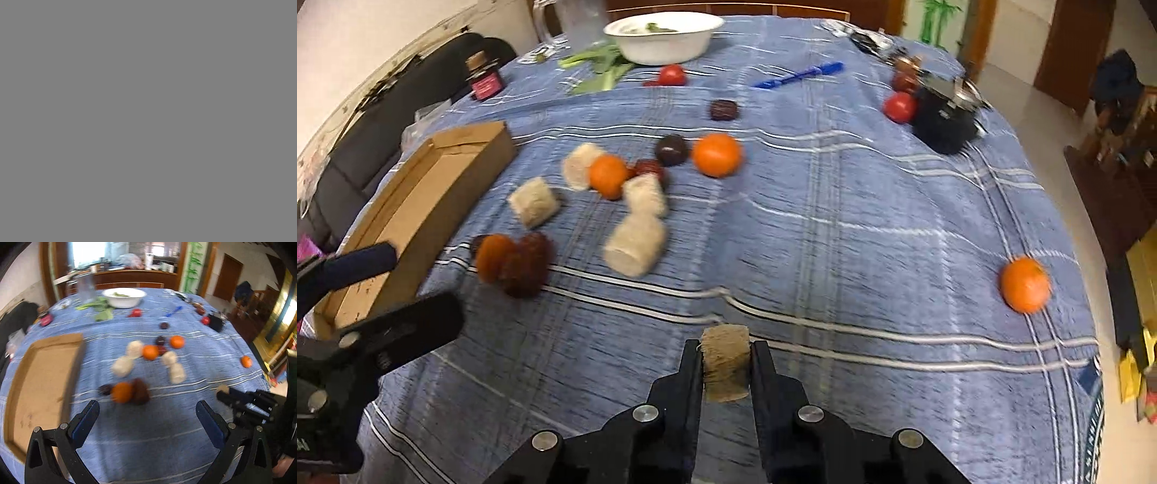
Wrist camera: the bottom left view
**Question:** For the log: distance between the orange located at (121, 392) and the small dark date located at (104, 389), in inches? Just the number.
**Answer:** 1.4

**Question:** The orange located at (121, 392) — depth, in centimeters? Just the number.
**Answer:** 16.3

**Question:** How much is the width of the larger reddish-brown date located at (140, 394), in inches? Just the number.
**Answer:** 1.0

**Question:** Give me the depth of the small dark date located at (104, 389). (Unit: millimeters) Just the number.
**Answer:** 175

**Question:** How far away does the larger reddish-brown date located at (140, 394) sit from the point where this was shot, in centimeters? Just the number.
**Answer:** 16.8

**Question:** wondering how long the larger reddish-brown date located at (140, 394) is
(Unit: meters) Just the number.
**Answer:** 0.042

